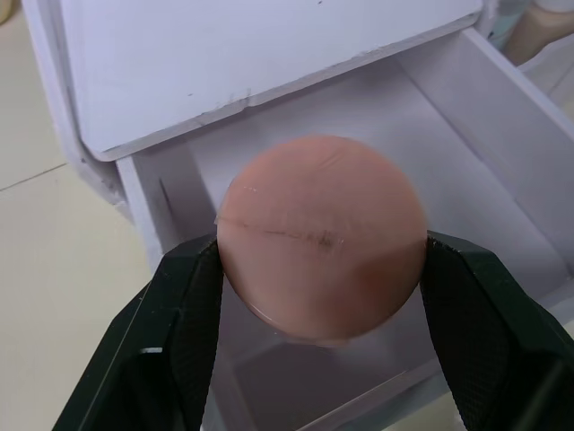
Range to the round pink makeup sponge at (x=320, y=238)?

9 centimeters

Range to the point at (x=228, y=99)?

12 centimeters

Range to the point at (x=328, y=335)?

9 centimeters

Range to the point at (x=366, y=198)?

10 centimeters

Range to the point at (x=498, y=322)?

6 centimeters

